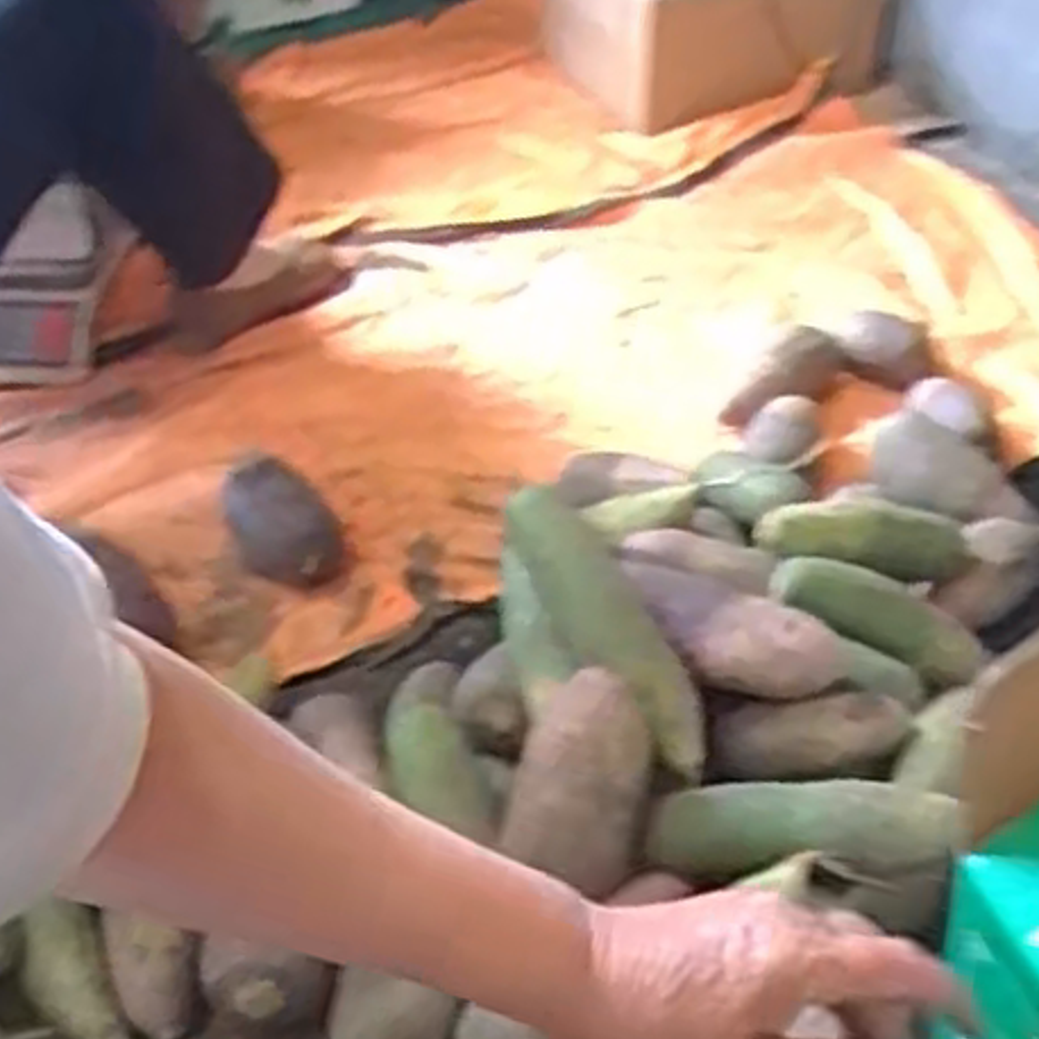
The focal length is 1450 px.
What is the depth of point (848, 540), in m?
1.065
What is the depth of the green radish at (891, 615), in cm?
104.0
